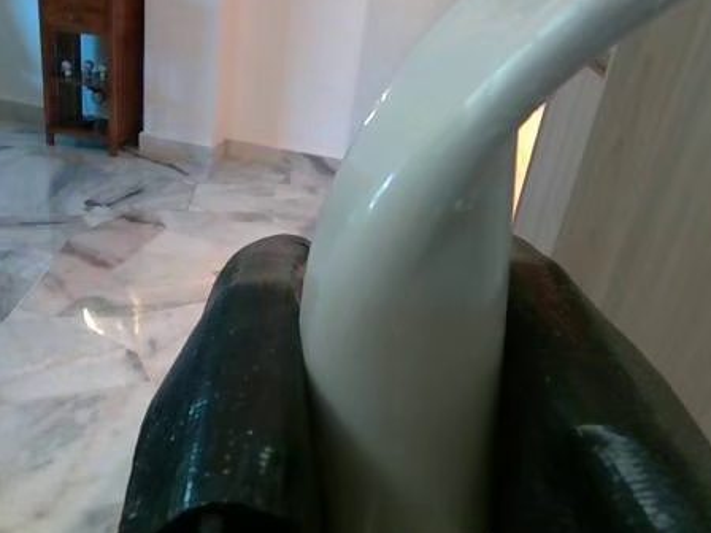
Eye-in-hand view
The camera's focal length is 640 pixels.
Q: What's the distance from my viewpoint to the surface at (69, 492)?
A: Seen from the camera, the surface at (69, 492) lies at a depth of 1.063 m.
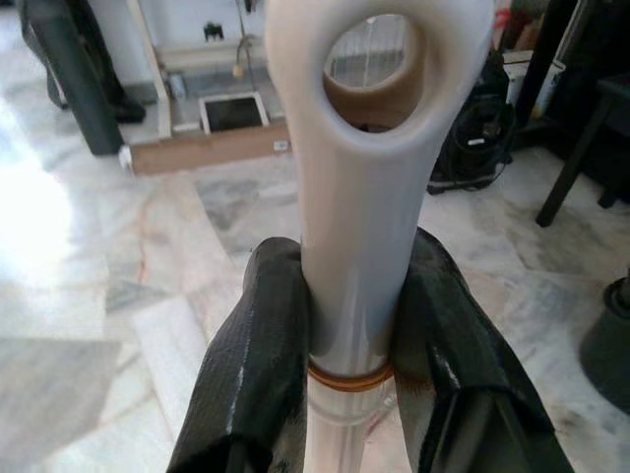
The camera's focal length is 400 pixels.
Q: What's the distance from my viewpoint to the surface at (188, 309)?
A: Seen from the camera, the surface at (188, 309) lies at a depth of 1.040 m.
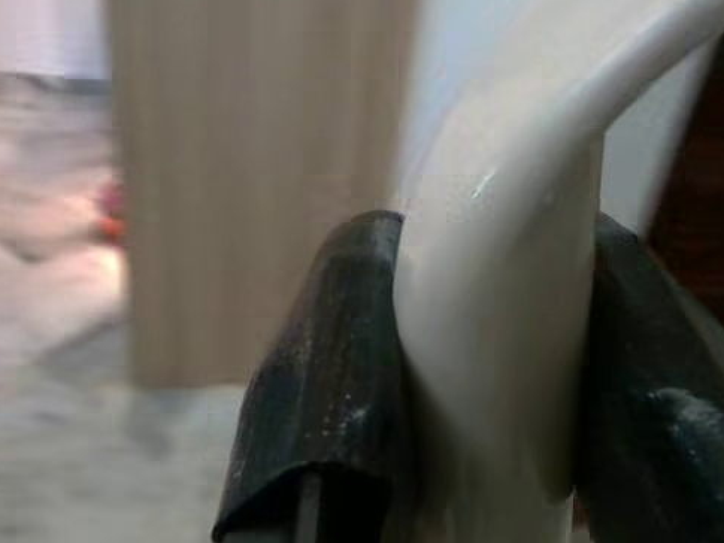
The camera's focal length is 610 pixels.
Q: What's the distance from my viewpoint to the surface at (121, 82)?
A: Seen from the camera, the surface at (121, 82) lies at a depth of 0.913 m.
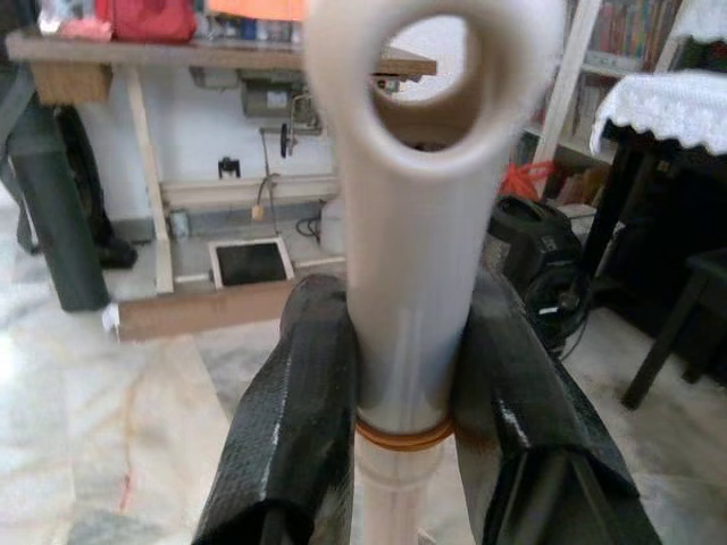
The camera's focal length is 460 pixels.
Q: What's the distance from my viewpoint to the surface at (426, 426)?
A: Seen from the camera, the surface at (426, 426) lies at a depth of 0.090 m.
